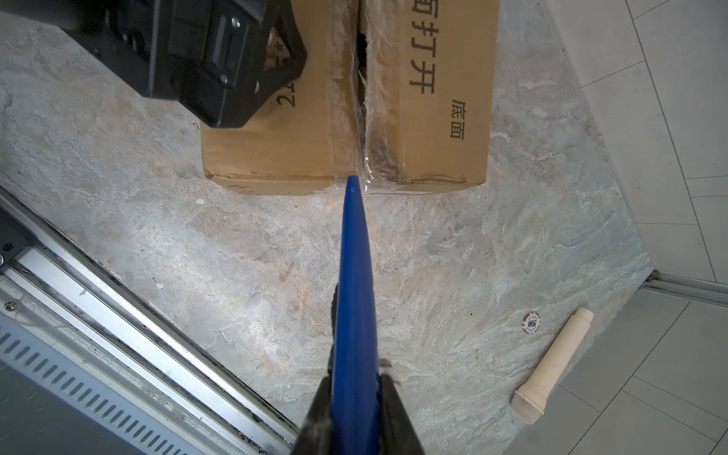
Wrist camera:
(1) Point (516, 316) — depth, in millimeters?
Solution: ~478 millimeters.
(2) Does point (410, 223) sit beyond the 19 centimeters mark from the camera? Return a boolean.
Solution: True
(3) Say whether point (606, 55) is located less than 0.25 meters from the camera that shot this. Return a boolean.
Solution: False
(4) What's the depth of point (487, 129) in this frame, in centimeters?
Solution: ~19.8 centimeters.
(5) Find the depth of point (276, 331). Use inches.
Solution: ~14.3 inches.
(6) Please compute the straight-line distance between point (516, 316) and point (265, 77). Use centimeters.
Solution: ~53.6 centimeters.
